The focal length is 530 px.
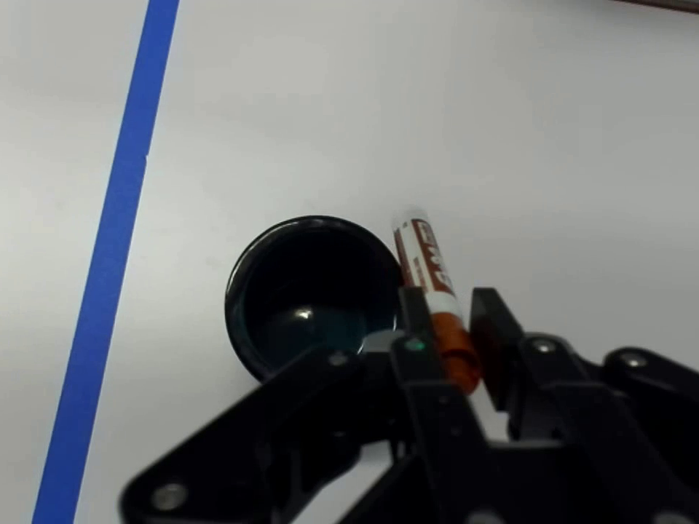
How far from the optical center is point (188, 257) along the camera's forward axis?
38.3 centimetres

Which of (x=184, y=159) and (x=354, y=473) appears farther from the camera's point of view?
(x=184, y=159)

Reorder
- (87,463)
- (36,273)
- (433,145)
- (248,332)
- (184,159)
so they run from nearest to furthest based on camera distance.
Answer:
(248,332)
(87,463)
(36,273)
(184,159)
(433,145)

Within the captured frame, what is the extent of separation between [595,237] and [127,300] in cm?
36.2

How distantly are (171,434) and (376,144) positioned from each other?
262 mm

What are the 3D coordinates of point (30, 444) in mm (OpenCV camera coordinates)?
(-201, 115, 335)

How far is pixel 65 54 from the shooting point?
0.414m

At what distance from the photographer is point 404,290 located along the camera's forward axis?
0.535ft

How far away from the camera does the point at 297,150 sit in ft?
1.375

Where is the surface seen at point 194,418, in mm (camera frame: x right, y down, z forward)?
(-103, 103, 352)

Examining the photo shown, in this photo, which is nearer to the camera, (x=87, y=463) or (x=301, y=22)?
(x=87, y=463)

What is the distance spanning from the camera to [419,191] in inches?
16.68

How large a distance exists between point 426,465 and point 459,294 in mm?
331

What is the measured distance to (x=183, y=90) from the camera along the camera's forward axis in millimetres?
420

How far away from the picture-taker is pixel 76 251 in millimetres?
373

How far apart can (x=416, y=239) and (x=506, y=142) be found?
0.895ft

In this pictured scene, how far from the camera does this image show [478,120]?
45.0cm

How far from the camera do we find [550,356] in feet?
0.404

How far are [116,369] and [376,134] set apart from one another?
10.25 inches

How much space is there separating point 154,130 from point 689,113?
1.515 feet

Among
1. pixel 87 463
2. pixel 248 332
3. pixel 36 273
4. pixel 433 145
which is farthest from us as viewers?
pixel 433 145

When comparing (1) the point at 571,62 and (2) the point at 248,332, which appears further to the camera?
(1) the point at 571,62

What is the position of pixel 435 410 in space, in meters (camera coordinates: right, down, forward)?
(0.015, 0.027, 0.096)
